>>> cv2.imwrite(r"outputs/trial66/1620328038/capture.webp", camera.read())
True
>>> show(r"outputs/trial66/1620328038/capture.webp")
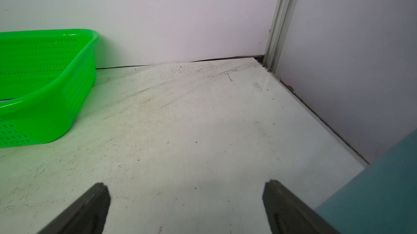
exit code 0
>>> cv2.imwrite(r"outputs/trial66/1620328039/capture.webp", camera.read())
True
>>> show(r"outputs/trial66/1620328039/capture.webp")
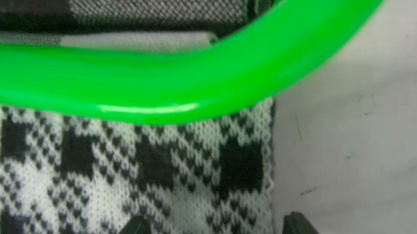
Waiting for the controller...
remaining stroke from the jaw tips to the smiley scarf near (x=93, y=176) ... 21 millimetres
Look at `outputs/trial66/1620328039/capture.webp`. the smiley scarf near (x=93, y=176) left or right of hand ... left
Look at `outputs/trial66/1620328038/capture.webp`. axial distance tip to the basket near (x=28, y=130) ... 125 millimetres
